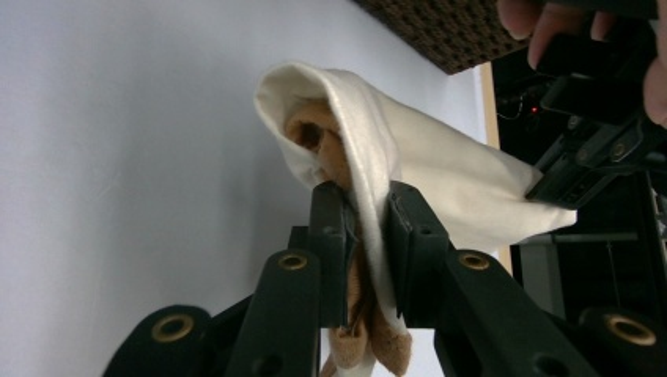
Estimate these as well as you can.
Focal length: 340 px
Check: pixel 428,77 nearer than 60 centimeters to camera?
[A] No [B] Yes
B
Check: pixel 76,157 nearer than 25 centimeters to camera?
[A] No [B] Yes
B
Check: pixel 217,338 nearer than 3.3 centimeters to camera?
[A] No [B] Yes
A
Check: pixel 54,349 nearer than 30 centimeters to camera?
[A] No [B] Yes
B
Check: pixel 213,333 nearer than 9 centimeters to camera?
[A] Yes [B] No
A
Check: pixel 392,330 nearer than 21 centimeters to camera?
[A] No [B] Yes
B
